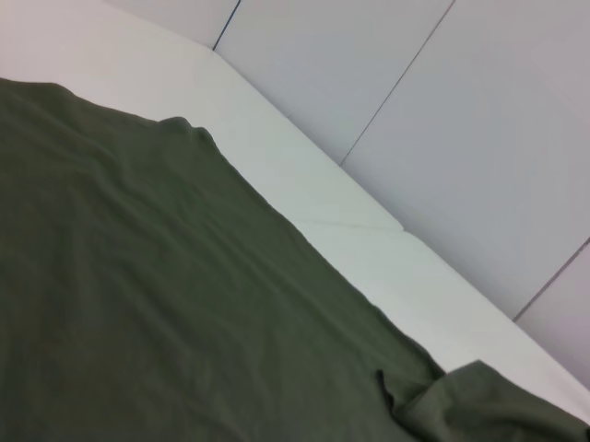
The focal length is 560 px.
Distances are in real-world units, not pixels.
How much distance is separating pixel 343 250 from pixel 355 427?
0.953 feet

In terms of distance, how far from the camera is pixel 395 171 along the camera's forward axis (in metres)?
0.960

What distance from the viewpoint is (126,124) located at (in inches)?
22.29

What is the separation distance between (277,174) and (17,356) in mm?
503

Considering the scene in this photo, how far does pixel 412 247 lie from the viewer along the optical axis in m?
0.822

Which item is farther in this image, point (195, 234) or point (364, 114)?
point (364, 114)

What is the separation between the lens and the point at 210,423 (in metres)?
0.298

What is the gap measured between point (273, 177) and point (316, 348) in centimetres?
33.5

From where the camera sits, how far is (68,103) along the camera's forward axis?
20.37 inches

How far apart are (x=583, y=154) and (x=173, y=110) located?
22.33 inches

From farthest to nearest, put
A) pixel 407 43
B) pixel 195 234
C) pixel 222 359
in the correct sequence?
pixel 407 43, pixel 195 234, pixel 222 359

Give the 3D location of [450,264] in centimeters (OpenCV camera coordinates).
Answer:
(25.8, 6.3, 90.1)

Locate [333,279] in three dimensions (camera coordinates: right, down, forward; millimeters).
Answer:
(43, 53, 545)

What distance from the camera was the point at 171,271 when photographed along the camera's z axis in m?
0.395

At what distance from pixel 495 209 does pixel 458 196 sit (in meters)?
0.060

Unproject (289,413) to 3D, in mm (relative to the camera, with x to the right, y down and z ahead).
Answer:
(1, 114, 341)

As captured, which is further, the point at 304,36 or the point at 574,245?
the point at 304,36

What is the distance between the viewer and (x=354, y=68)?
100.8 centimetres

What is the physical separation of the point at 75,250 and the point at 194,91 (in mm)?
521

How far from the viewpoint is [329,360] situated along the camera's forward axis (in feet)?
1.371

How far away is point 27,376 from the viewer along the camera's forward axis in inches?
10.16

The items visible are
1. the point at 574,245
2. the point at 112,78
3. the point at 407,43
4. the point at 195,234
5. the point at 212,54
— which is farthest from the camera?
the point at 212,54

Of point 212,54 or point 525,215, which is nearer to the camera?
point 525,215
